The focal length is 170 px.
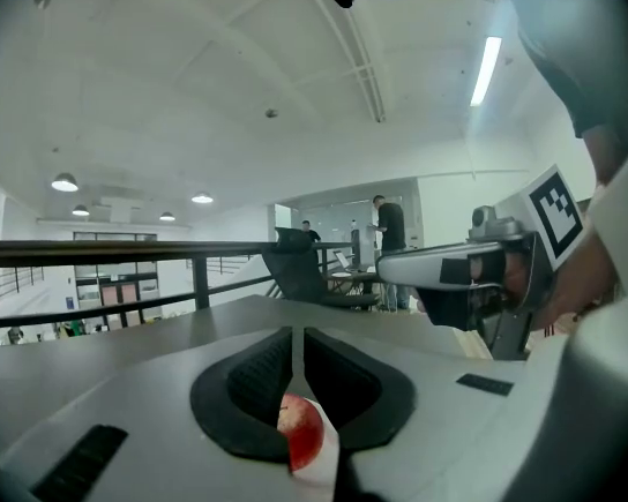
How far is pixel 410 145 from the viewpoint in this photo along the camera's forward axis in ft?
8.765

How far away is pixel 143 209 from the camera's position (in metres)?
3.907

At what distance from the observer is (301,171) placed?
3.589 m

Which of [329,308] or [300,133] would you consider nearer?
[329,308]

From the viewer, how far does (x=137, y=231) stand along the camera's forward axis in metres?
4.197

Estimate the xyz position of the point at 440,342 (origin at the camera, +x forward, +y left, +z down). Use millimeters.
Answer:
(331, -289, 208)

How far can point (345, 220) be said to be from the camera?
4.420 m

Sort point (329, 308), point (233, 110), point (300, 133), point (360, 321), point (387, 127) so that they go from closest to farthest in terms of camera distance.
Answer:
1. point (360, 321)
2. point (329, 308)
3. point (233, 110)
4. point (387, 127)
5. point (300, 133)

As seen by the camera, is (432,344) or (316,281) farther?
(316,281)

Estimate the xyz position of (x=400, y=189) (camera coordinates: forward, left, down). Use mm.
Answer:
(3731, -2013, -1399)

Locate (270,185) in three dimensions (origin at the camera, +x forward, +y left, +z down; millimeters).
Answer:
(3943, 1032, -1591)

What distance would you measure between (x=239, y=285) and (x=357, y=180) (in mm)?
3005

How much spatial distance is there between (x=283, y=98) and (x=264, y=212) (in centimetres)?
263.8

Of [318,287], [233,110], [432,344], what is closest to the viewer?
[432,344]

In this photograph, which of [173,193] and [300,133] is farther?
[173,193]

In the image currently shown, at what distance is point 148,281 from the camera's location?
503.1cm

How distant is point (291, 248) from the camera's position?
3.577 feet

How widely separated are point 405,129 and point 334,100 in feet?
4.644

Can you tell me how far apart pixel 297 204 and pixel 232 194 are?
1.864 metres

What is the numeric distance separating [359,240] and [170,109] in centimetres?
430.4

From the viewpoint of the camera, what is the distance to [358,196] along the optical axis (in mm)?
4137

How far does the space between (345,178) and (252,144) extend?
233.0cm

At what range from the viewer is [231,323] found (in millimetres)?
484
